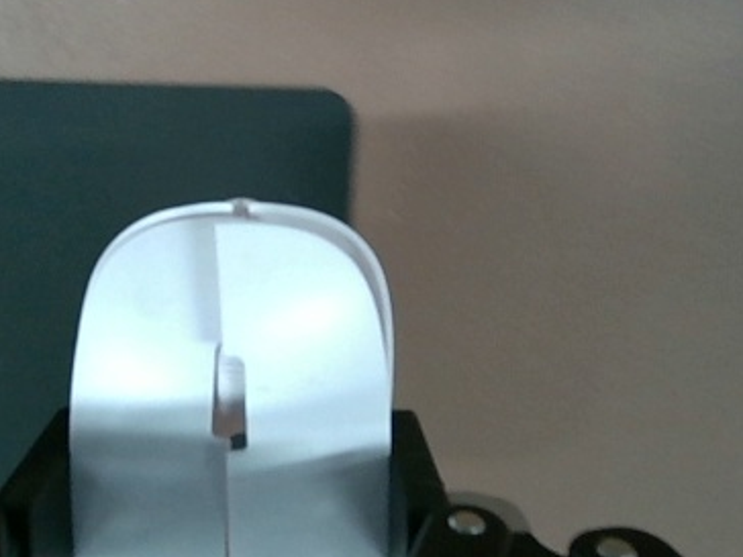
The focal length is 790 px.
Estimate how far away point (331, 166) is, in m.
0.236
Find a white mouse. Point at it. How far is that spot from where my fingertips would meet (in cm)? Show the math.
Where the fingertips would meet: at (234, 475), depth ~ 16.4 cm
White mouse: at (231, 415), depth ~ 13.9 cm
Ahead = object depth - fingertip depth = 13.9 - 16.4 = -2.5 cm
Right of the fingertips ~ 0.1 cm
Down from the fingertips ~ -2.0 cm
Straight-line distance = sqrt(ahead**2 + right**2 + down**2) = sqrt((-2.5)**2 + 0.1**2 + (-2.0)**2) = 3.2 cm
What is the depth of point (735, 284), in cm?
24.3
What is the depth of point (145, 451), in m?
0.140
